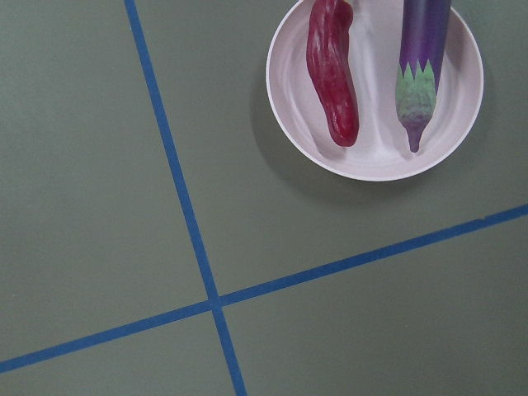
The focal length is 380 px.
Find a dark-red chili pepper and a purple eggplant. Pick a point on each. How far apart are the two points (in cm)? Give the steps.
Dark-red chili pepper: at (332, 16), depth: about 33.7 cm
Purple eggplant: at (426, 16), depth: about 32.8 cm
Gap across the image: about 7.9 cm
Depth gap = 33.7 - 32.8 = 0.9 cm
Distance = sqrt(gap across the image^2 + depth gap^2) = sqrt(7.9^2 + 0.9^2) = 8.0 cm
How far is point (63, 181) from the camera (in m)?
0.377
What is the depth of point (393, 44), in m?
0.376
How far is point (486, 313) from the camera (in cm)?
35.8
